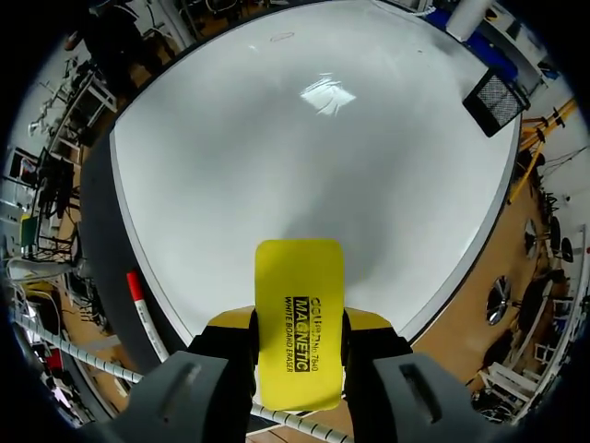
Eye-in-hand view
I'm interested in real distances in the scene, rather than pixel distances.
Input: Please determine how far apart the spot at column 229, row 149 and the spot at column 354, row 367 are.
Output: 0.208 metres
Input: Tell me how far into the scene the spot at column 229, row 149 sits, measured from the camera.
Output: 0.184 metres
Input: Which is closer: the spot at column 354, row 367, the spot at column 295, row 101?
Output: The spot at column 354, row 367
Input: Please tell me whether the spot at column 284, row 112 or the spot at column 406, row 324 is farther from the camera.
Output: The spot at column 284, row 112
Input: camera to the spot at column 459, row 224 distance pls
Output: 0.154 metres
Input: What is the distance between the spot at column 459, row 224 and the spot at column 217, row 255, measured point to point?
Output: 0.247 metres
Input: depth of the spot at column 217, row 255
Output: 0.168 metres
